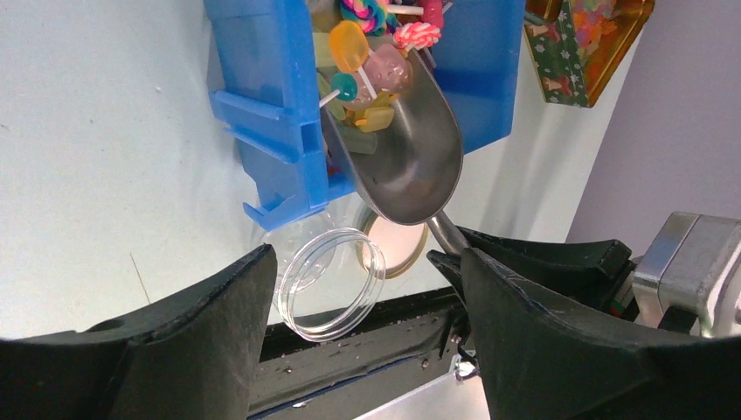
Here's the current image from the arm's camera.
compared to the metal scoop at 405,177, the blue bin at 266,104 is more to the left in this shot.
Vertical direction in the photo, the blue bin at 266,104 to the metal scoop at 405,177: down.
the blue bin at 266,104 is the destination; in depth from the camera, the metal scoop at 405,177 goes closer
